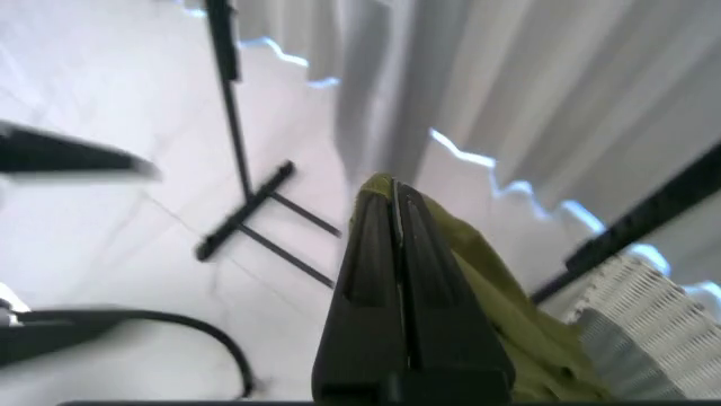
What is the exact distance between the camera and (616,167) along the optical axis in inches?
40.81

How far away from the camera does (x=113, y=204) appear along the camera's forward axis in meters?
1.03

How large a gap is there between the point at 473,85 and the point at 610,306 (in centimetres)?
73.7

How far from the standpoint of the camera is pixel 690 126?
34.23 inches

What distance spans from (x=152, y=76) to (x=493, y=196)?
1.32 meters

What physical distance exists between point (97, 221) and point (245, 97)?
25.47 inches

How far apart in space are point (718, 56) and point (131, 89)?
1670mm

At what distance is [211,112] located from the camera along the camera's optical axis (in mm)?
1294

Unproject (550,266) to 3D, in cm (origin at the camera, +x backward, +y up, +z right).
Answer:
(-110.3, -19.9, 59.1)

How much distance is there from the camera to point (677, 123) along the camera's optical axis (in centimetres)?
87.9

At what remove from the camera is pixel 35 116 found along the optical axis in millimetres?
1175

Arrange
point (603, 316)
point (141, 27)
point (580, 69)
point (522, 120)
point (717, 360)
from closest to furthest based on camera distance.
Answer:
1. point (717, 360)
2. point (603, 316)
3. point (580, 69)
4. point (522, 120)
5. point (141, 27)

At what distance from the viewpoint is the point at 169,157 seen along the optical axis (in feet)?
3.78

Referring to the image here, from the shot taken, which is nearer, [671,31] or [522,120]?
[671,31]

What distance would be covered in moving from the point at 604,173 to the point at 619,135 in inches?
5.99

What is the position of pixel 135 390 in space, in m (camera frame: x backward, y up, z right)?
(-0.779, -0.411, -0.479)

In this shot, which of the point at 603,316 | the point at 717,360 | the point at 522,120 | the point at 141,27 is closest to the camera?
the point at 717,360

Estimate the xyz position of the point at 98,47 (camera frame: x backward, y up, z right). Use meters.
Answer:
(-1.415, 0.601, -1.013)

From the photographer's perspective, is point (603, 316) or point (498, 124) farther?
point (498, 124)

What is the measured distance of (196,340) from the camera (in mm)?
856

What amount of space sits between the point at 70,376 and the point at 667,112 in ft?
4.94

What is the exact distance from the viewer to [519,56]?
1002mm

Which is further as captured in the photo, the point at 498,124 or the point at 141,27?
the point at 141,27
